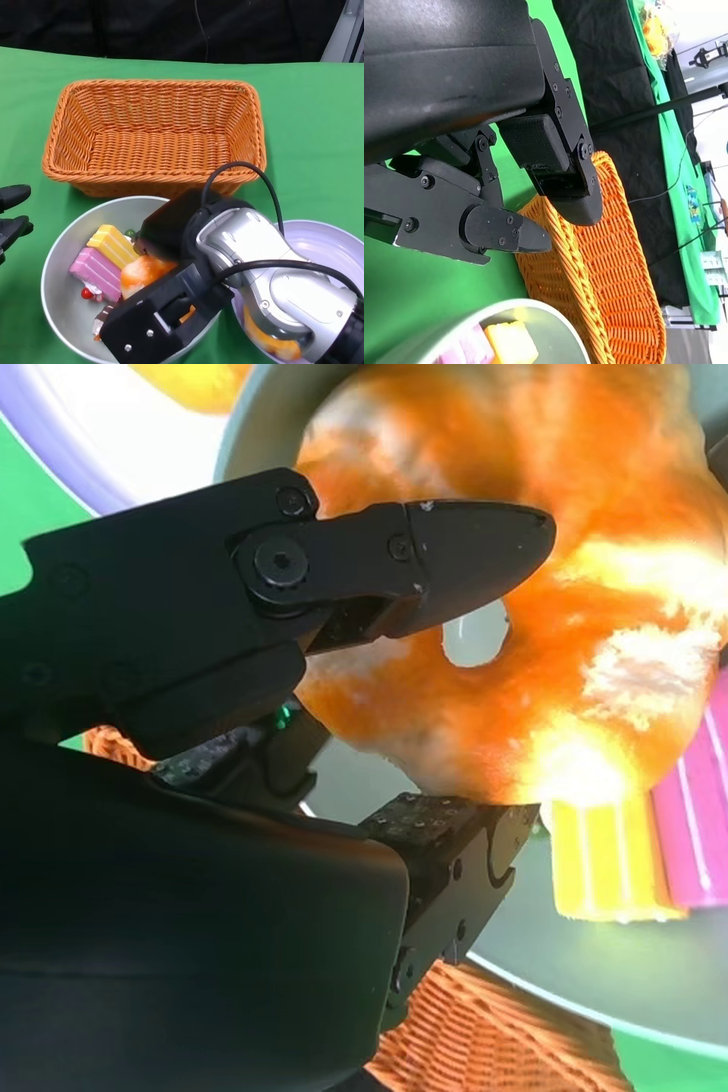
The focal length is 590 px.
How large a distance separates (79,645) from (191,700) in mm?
13

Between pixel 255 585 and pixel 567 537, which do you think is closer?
pixel 255 585

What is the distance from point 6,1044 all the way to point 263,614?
5.1cm

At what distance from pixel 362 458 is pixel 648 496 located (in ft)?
0.176

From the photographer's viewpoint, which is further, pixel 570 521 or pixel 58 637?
pixel 570 521

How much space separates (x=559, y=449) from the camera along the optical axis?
10.5 cm

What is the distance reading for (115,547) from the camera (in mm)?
70

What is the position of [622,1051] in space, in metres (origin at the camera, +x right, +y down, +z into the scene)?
(0.164, 0.207, 0.360)

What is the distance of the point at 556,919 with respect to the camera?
196 mm

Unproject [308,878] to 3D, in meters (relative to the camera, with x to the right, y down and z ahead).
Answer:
(-0.006, 0.017, 0.067)

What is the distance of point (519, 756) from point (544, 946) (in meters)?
0.109

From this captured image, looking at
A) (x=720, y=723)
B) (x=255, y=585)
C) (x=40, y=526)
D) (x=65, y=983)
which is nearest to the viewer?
(x=65, y=983)

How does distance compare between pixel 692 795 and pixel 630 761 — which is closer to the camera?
pixel 630 761

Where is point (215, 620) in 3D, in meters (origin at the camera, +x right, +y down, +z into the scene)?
(-0.018, -0.013, 0.074)

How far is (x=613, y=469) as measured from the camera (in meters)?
0.105

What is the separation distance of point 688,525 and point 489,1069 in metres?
0.351

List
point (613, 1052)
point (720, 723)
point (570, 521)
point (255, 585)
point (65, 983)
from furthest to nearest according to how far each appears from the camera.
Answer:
point (613, 1052) > point (720, 723) > point (570, 521) > point (255, 585) > point (65, 983)

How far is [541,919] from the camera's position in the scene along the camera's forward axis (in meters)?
0.196

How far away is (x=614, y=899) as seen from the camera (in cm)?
17.3

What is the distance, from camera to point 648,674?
0.113 meters

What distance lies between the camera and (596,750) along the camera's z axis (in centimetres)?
11.4

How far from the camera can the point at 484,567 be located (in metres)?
0.090

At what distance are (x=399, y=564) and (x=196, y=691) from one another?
0.033m
